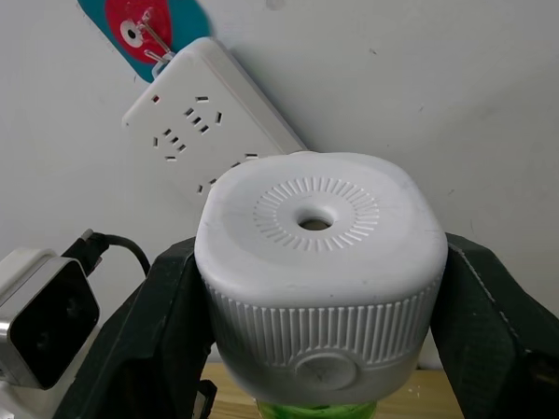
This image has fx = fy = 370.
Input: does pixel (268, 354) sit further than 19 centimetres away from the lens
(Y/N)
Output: N
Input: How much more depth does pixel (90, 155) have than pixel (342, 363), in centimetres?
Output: 23.5 centimetres
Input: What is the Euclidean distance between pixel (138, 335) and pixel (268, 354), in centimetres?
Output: 2.7 centimetres
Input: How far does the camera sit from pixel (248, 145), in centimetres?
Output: 20.3 centimetres
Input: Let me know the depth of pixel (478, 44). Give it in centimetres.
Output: 16.5 centimetres
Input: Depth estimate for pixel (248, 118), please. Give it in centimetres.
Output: 19.5 centimetres
